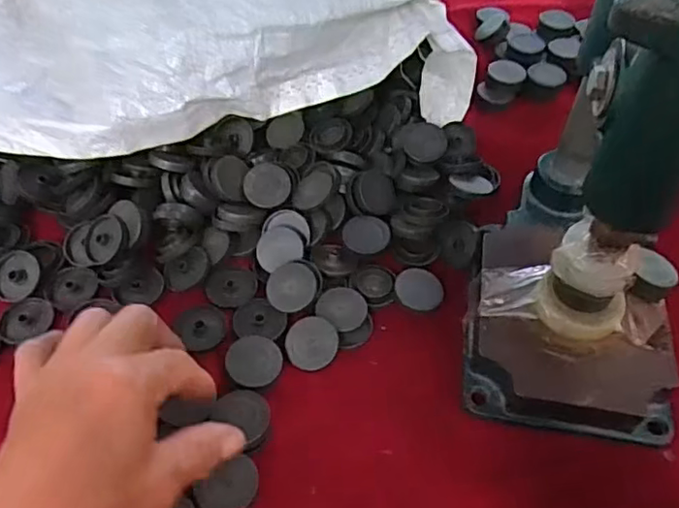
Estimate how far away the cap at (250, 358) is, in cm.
35.3
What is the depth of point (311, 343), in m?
0.361
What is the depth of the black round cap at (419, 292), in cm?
39.1
